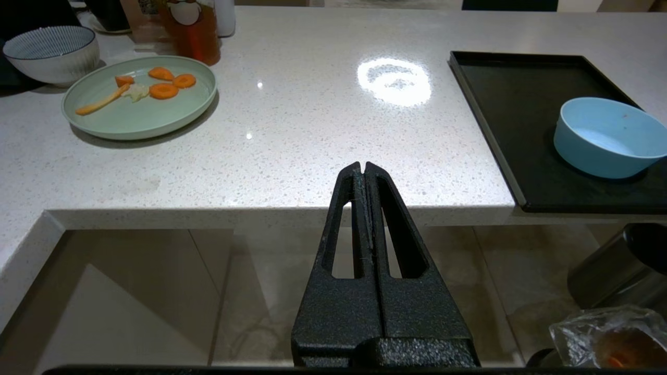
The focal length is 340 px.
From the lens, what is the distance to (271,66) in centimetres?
57.9

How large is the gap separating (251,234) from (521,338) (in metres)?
1.05

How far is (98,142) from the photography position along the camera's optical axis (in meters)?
0.43

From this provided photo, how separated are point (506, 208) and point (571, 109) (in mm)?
190

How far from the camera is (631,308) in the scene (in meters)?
0.84

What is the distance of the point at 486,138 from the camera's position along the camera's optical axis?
1.491ft

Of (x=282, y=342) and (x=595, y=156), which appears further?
(x=282, y=342)

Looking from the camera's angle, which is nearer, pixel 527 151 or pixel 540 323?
pixel 527 151

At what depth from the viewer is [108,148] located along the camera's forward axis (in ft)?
1.39

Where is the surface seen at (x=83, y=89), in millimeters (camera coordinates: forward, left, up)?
(478, 357, 147)

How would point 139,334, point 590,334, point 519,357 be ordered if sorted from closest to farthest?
point 139,334
point 590,334
point 519,357

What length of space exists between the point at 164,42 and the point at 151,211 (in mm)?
384

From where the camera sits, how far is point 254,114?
48.2 cm

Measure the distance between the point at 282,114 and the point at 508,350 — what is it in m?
1.09

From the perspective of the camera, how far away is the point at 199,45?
20.99 inches

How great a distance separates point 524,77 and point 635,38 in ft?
1.24

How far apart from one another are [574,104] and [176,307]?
0.81 meters

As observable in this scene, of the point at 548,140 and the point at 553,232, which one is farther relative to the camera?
the point at 553,232

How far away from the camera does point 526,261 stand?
1334 mm

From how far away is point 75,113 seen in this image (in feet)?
1.46

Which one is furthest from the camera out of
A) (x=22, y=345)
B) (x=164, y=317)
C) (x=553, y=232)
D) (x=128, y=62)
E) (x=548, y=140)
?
(x=553, y=232)

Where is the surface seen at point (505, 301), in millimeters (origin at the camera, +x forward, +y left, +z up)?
(1217, -618, -392)

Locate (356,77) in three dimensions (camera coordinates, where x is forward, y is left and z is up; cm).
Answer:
(56.3, -3.6, 19.1)
